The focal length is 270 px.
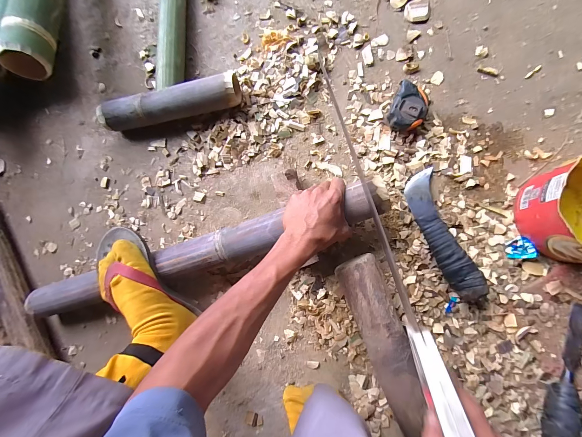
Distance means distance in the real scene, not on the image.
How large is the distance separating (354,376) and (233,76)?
526mm

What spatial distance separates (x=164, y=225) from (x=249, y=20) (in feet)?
1.393

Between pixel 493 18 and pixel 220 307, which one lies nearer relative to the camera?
pixel 220 307

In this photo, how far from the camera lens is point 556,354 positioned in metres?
0.379

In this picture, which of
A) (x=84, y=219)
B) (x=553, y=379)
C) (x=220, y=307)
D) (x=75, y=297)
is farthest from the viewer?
(x=84, y=219)

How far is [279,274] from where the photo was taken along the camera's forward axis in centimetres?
30.7

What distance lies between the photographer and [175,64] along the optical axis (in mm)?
474

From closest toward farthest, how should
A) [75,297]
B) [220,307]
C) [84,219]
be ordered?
[220,307] → [75,297] → [84,219]

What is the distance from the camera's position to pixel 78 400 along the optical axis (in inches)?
10.78

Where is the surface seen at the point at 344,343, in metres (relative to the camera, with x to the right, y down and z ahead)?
(0.088, 0.203, 0.432)

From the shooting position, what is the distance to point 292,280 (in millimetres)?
456

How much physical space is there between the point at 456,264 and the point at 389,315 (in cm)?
12.6

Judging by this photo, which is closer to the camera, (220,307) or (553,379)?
(220,307)

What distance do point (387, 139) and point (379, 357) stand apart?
1.110 feet

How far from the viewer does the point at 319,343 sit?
440 mm

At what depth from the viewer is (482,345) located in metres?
0.401

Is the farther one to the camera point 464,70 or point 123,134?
point 123,134

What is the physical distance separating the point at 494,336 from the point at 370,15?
1.892 ft

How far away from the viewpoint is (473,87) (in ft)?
1.462

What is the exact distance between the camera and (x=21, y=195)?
1.727 feet

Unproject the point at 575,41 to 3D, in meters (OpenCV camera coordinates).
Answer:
(0.456, -0.283, 0.425)

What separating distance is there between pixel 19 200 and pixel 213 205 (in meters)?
0.401

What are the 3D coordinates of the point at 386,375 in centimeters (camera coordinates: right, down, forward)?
(13.2, 21.7, 36.7)
